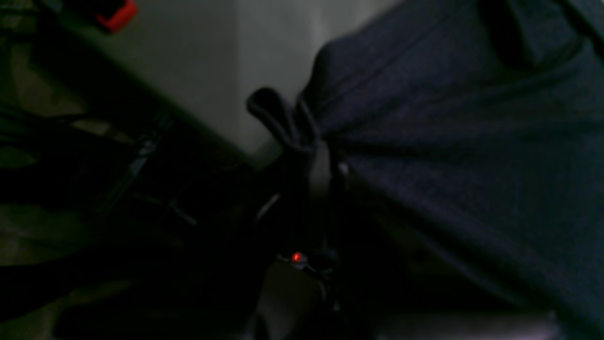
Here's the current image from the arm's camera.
> Camera distance of point [43, 74]? No need to be exact.
871 mm
> How far away from the viewer does point [511, 78] sit? No need to be exact.
219 mm
> I'd like the distance from the camera to point [426, 176]. No need to be exact.
196 mm
> Quick one: point [12, 88] nearer the lens than point [490, 227]?
No
> What's the camera's distance to point [557, 200]? No need to be exact.
206 mm
